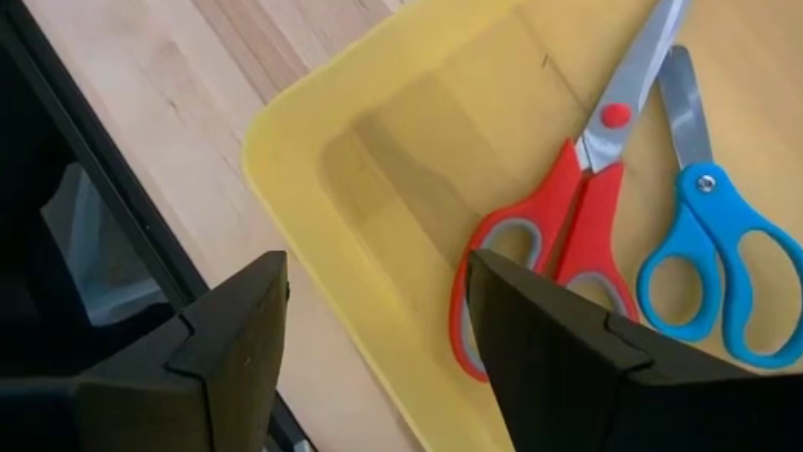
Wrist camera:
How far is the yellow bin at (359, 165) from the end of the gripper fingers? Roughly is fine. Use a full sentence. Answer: Measured from the fingertips, the yellow bin at (359, 165) is 11cm away.
